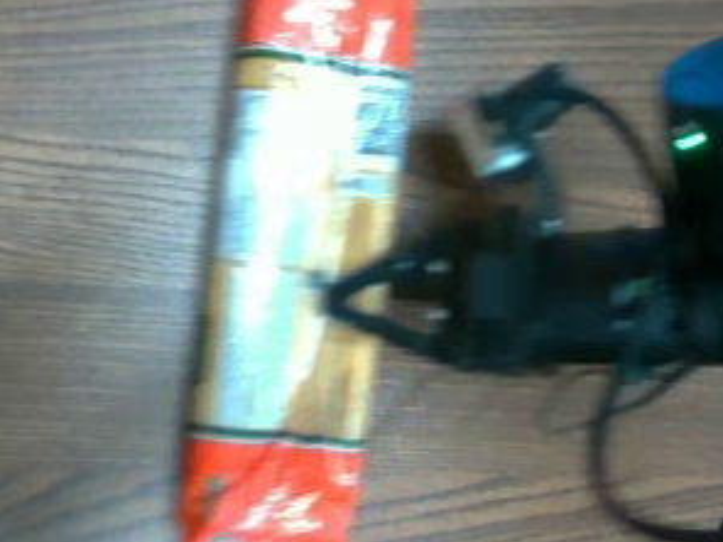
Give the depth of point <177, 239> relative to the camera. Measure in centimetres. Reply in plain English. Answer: Point <177, 239> sits 39.1 cm from the camera.
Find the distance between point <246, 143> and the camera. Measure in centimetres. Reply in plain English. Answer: Looking through the camera, point <246, 143> is about 38.0 cm away.
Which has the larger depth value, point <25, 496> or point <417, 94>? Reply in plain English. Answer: Of the pair point <25, 496> and point <417, 94>, the one farther out is point <417, 94>.
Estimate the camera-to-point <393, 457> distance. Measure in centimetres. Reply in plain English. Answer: The camera sees point <393, 457> at a depth of 42.4 cm.
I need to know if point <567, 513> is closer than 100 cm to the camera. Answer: yep
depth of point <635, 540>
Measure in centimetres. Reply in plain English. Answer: The z-distance from the camera to point <635, 540> is 46.5 cm.
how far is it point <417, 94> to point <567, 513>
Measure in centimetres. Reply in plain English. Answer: Going straight from point <417, 94> to point <567, 513> covers 24.4 cm.
